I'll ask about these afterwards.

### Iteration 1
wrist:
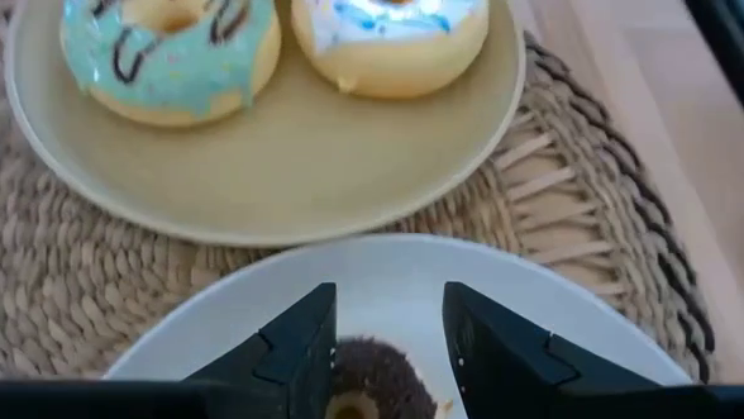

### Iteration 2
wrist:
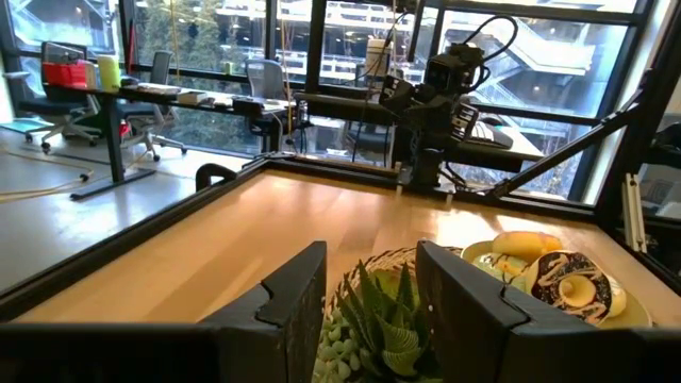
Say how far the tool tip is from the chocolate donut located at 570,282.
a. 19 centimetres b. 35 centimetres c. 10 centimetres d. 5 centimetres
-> b.
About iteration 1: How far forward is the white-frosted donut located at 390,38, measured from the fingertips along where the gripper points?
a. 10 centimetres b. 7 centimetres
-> b.
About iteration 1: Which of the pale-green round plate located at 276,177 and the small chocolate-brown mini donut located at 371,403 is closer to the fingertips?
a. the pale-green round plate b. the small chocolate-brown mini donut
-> b.
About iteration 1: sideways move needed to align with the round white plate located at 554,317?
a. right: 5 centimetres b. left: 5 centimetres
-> a.
